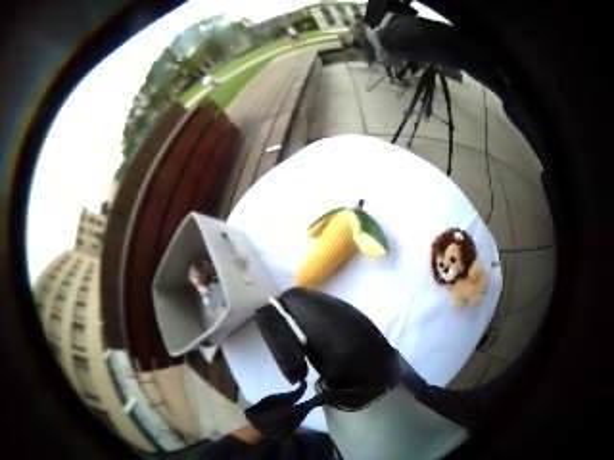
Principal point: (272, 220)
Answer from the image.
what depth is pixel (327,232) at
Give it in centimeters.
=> The camera is 27.0 centimeters from pixel (327,232).
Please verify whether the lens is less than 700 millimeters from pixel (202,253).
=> yes
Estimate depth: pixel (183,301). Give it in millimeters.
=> Estimated at 427 millimeters.
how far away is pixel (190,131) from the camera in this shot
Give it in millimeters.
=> Looks like 1008 millimeters.
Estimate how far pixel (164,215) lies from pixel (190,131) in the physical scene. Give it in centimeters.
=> 71.6 centimeters
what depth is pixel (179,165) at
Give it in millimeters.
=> That's 974 millimeters.
